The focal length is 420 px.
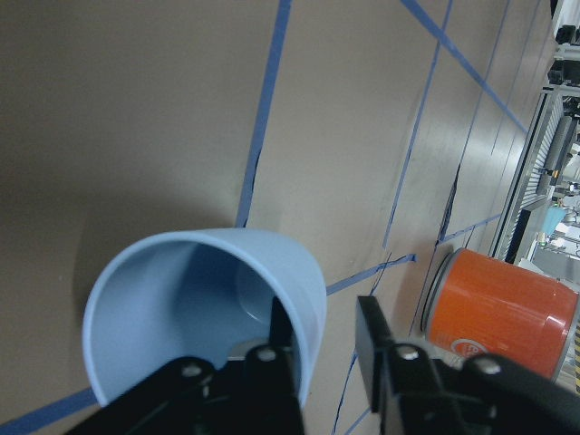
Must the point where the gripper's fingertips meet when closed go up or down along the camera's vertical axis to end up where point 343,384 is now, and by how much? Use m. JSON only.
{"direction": "down", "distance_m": 0.154}

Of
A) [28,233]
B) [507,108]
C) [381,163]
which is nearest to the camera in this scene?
[28,233]

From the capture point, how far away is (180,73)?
0.568ft

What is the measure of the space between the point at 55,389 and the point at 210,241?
0.316 feet

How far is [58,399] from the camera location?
17.3 centimetres

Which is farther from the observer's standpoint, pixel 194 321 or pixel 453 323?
pixel 453 323

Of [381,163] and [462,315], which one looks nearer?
[381,163]

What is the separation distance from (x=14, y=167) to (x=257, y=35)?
121 millimetres

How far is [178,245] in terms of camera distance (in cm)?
17.1

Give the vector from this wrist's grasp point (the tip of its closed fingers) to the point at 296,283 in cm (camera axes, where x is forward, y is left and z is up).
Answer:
(0.0, 1.2, 1.3)

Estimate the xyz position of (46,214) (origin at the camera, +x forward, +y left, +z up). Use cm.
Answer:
(14.6, 8.7, 0.1)

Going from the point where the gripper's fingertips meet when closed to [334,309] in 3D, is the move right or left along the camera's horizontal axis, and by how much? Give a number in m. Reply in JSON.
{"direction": "right", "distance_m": 0.023}

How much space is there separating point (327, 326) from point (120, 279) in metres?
0.268

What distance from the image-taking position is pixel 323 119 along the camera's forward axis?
0.275 metres

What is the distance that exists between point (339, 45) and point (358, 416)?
496 mm

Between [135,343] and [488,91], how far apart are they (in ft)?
2.021

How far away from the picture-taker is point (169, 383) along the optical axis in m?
0.100

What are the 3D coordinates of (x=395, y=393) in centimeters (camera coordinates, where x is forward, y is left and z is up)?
(9.1, -2.1, -3.8)

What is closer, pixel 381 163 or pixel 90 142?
pixel 90 142

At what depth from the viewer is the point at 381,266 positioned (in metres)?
0.462

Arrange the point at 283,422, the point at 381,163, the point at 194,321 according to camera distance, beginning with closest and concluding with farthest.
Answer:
the point at 283,422, the point at 194,321, the point at 381,163

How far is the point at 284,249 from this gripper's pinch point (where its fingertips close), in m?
0.035

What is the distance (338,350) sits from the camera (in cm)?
43.3

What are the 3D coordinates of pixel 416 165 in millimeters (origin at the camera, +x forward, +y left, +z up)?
(455, -128, 54)

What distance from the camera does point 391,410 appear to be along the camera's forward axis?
96 mm

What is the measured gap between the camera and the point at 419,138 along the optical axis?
43.6cm

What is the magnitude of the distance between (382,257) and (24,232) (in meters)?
0.369
